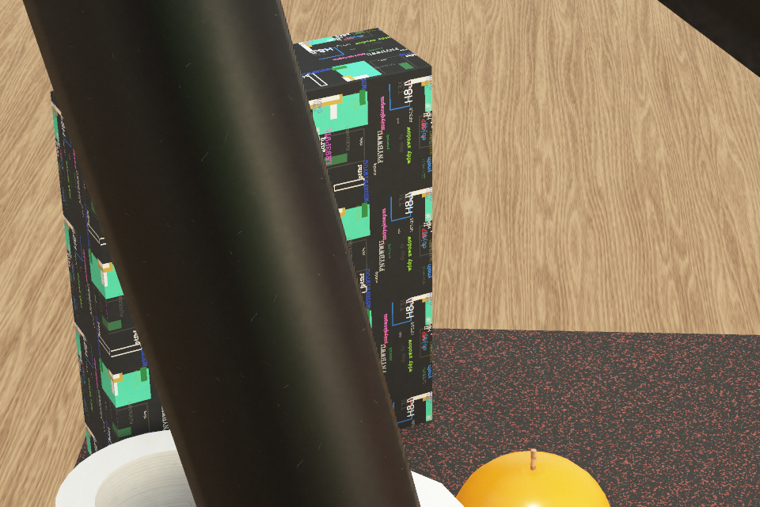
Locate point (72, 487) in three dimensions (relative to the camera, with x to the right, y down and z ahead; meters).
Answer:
(-0.145, 0.110, 0.875)

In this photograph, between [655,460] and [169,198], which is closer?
[169,198]

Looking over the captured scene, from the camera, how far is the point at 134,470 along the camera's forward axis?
89.8 centimetres

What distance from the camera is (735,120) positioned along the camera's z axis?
2870 mm

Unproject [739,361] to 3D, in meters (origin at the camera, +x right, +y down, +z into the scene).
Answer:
(0.205, 0.062, 1.059)

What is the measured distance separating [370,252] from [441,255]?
1.55m

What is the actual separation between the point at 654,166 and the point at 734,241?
251 mm

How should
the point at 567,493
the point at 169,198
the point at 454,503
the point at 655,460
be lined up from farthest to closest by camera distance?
the point at 655,460 → the point at 567,493 → the point at 454,503 → the point at 169,198

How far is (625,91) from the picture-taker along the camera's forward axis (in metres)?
2.98

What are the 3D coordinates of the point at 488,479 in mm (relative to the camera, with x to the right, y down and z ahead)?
(49, 103, 844)

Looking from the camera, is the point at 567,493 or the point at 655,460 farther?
the point at 655,460

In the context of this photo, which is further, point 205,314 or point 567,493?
point 567,493

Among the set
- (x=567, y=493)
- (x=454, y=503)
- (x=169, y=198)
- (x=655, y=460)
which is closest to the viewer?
(x=169, y=198)

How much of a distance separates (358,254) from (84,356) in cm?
15.0

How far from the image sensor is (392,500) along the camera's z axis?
60.9 centimetres

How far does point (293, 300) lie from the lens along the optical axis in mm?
563

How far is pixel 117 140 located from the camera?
53.6 centimetres

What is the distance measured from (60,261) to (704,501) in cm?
166.1

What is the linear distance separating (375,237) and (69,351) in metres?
1.40

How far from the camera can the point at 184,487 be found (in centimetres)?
91.2

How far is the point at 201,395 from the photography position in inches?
22.63

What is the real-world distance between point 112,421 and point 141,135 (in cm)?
41.3

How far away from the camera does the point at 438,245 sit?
251.5cm
